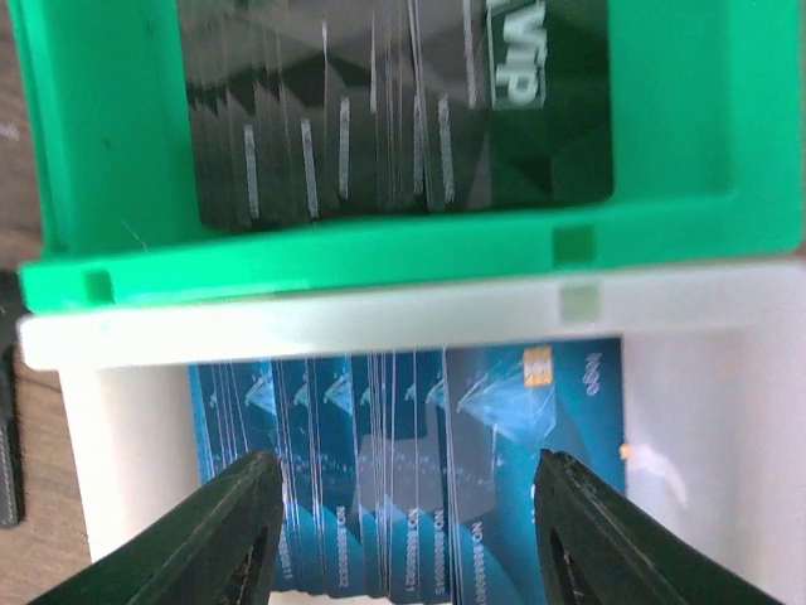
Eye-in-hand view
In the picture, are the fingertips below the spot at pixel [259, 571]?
No.
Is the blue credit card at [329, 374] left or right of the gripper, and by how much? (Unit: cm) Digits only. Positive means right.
-2.4
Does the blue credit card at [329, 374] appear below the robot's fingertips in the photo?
No.
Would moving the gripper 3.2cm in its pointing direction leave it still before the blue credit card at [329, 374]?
Yes.
